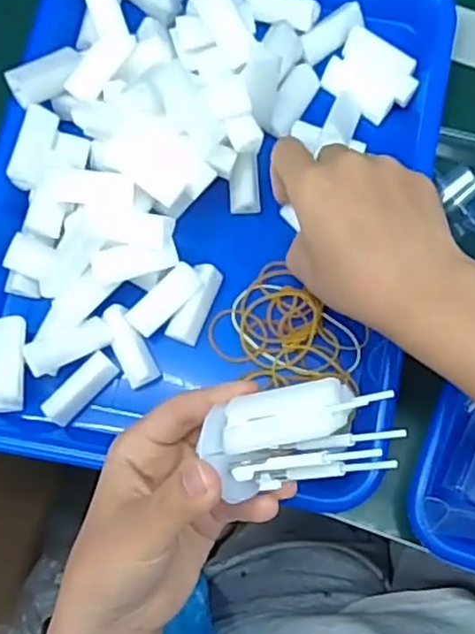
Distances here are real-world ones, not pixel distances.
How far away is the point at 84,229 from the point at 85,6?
0.168 meters

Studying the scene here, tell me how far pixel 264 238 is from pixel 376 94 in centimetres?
11.3

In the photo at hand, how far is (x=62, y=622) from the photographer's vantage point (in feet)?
0.986

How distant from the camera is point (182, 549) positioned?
313 millimetres

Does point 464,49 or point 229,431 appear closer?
point 229,431

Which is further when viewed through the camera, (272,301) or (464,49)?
(464,49)

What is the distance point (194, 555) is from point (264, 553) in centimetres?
26.9

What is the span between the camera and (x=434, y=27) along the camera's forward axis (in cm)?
42.7

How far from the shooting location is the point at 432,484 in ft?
1.142

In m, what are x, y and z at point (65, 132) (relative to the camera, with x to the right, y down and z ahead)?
(-0.100, -0.108, 0.424)

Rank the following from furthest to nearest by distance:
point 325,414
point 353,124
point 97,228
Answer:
point 353,124, point 97,228, point 325,414

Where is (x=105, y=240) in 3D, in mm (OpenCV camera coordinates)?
(-70, -40, 379)

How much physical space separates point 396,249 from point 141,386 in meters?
0.170

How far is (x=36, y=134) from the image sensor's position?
1.360 feet

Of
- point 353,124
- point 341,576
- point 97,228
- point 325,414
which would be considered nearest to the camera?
point 325,414

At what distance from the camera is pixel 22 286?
0.402m

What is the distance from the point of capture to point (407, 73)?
42.5cm

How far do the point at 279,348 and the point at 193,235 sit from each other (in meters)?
0.088

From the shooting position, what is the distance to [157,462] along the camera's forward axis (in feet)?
0.989

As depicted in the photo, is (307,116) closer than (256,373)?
No

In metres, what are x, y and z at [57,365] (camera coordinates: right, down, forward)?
(-0.101, 0.028, 0.394)

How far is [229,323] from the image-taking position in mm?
402

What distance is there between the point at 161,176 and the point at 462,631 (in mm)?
363
